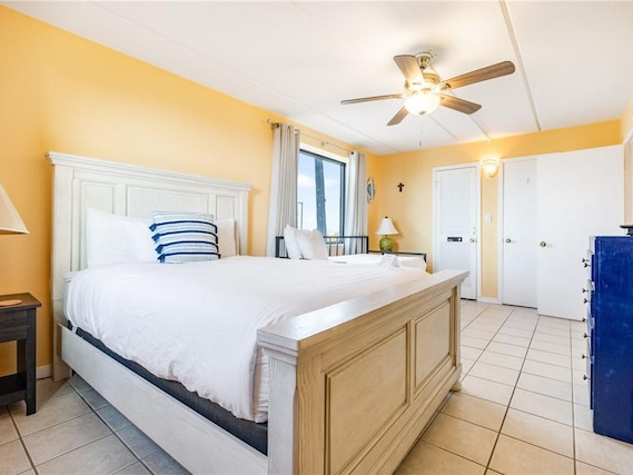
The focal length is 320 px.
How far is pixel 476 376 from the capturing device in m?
2.27

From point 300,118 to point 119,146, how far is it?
6.87ft

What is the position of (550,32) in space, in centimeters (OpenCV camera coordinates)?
(167, -147, 224)

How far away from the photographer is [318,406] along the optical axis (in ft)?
2.90

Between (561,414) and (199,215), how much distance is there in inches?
107

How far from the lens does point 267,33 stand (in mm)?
2339

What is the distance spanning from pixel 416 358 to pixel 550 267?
3465mm

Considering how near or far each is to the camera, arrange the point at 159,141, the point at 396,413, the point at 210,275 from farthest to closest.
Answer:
the point at 159,141 > the point at 210,275 > the point at 396,413

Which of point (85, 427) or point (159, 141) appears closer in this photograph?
point (85, 427)

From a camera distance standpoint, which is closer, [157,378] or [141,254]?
[157,378]

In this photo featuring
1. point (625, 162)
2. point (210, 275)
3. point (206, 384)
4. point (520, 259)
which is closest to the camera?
point (206, 384)

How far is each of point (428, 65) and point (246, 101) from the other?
192cm

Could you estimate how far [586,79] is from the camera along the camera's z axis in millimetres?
2879

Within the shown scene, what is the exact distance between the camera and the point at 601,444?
154 cm

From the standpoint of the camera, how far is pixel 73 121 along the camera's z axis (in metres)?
2.40

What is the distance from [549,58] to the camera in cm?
256

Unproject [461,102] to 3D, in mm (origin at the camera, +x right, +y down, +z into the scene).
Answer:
(1178, -1094, 2569)

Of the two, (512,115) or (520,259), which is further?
(520,259)

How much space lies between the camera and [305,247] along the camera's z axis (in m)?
3.53

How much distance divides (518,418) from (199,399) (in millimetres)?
1716

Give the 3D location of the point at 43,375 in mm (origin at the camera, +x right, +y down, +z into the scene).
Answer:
(-1887, 957, 2269)

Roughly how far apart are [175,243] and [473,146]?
454cm

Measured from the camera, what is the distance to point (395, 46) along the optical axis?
2409 millimetres
